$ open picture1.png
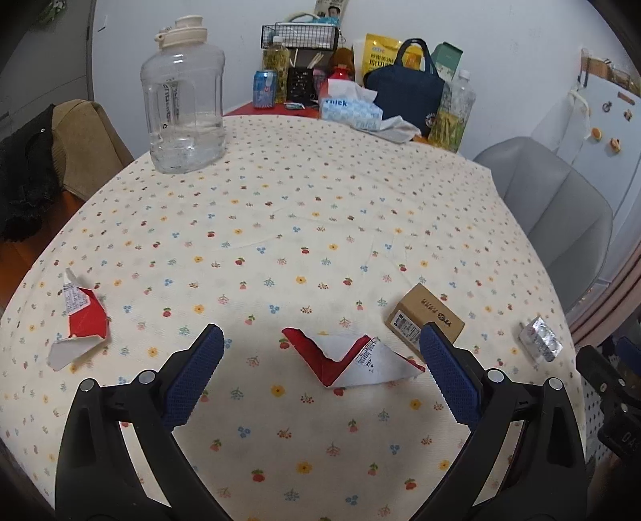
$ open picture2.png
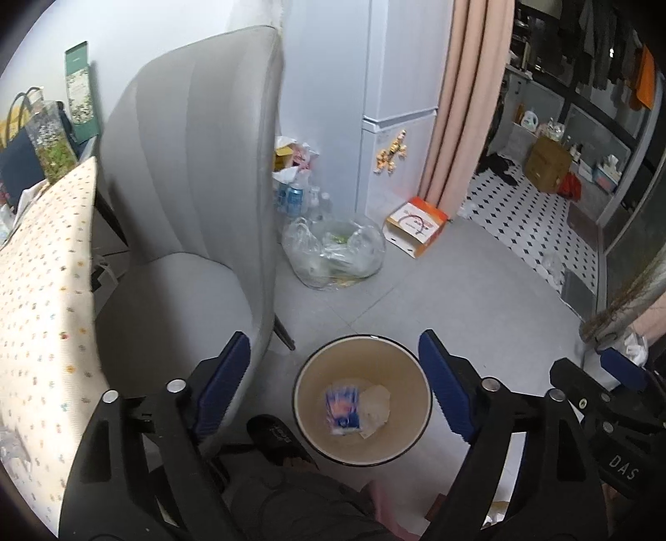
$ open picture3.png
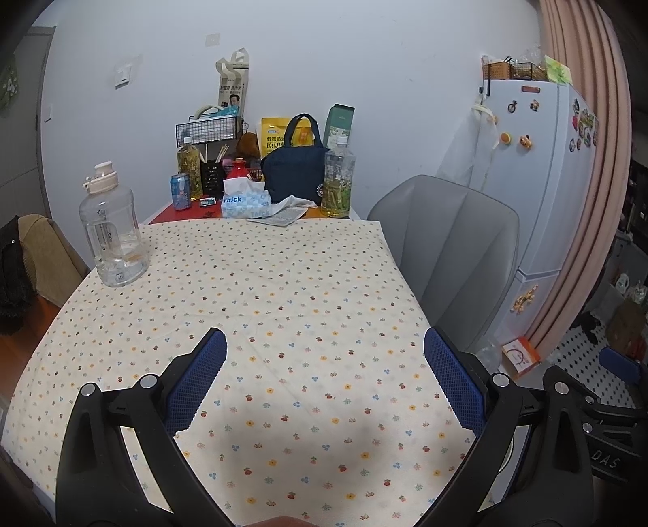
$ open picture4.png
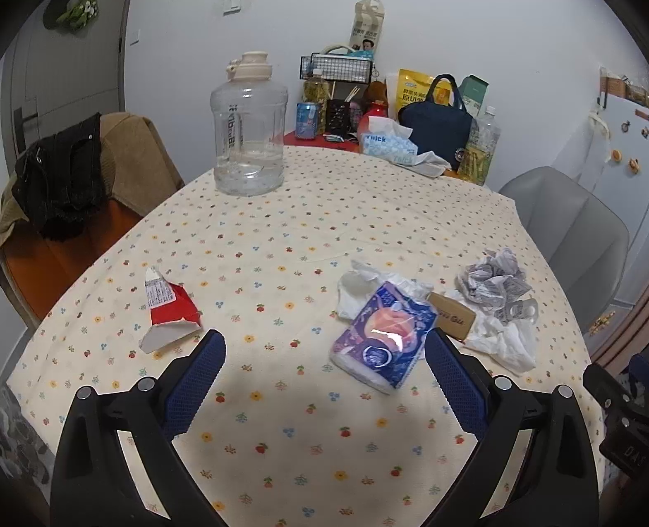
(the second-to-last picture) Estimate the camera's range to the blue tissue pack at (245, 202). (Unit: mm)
631 mm
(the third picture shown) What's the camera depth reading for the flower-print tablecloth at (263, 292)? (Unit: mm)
398 mm
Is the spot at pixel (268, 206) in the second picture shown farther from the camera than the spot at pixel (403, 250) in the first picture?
Yes
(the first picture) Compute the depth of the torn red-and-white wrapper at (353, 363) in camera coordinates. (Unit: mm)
142 mm
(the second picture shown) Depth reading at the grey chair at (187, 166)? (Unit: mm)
398 mm
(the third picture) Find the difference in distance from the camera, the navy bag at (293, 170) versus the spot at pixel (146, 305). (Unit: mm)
382 mm
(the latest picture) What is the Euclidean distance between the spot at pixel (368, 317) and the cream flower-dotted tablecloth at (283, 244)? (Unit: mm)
147 mm
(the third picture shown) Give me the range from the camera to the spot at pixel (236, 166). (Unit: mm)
703 mm
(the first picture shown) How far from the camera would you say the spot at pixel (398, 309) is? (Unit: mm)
154 mm
